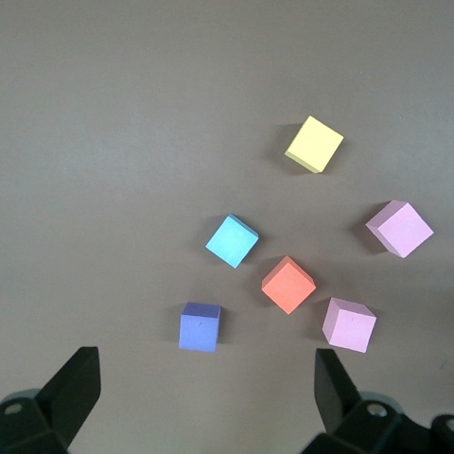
Sweeping across the picture rightward, which of the pink block at (398, 226) or the orange block at (287, 284) gets touched last?
=> the pink block
Filling the blank in 'the blue block at (234, 238) is to the ___ of the pink cube at (350, 321)', which word makes it true, left or right?
=> left
